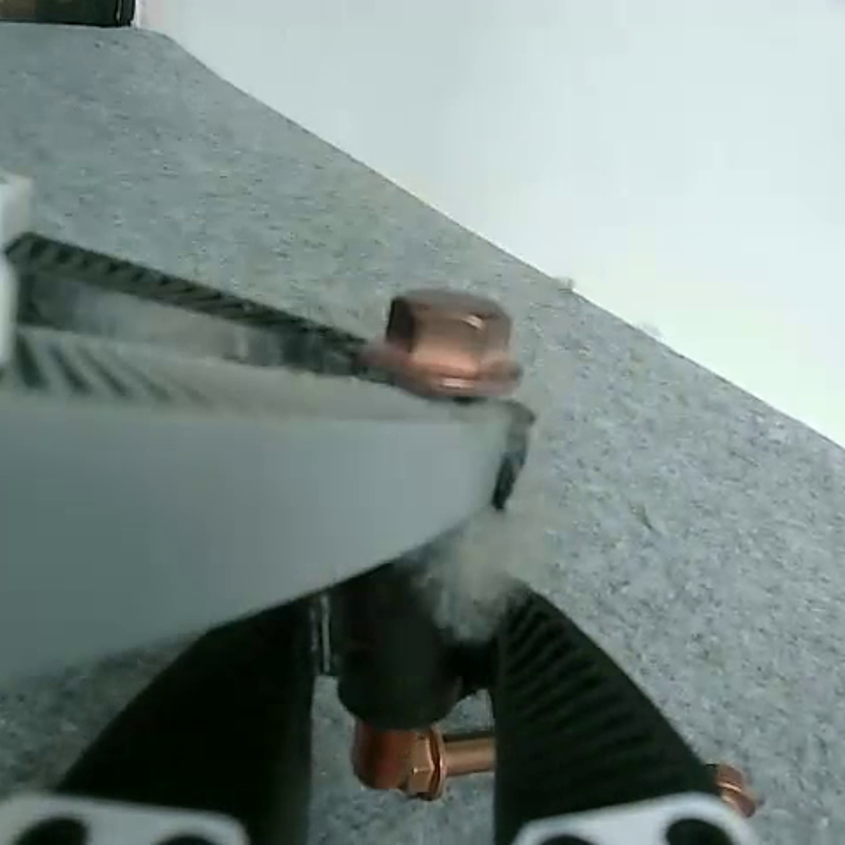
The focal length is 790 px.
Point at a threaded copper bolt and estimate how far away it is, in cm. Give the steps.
Pixel: (444, 344)
Edges: (383, 339), (510, 346)
Size in the image = sqrt((510 - 383)^2 + (346 - 339)^2) = 127 px
Real size: about 1.6 cm
Depth = focal length * real size / size in the image = 790 * 1.6 / 127 = 10.0 cm
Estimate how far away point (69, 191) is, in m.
0.42
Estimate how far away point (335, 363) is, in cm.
10.5
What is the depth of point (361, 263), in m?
0.45
